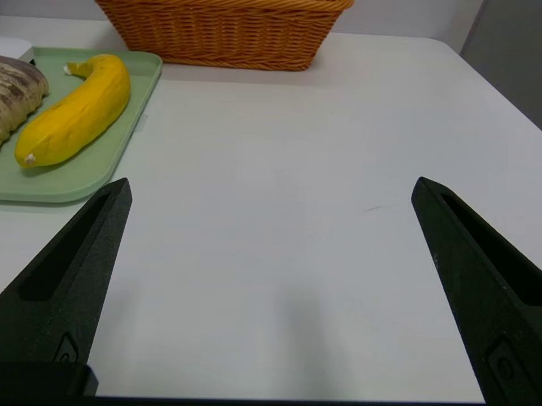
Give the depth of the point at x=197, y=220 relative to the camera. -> Around 25.2 cm.
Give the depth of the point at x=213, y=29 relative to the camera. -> Around 39.9 cm.
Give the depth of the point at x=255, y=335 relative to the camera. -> Around 19.3 cm.
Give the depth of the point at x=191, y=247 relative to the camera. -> Around 23.3 cm.
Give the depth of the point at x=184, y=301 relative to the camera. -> Around 20.4 cm.
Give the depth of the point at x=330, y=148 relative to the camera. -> Around 33.4 cm.
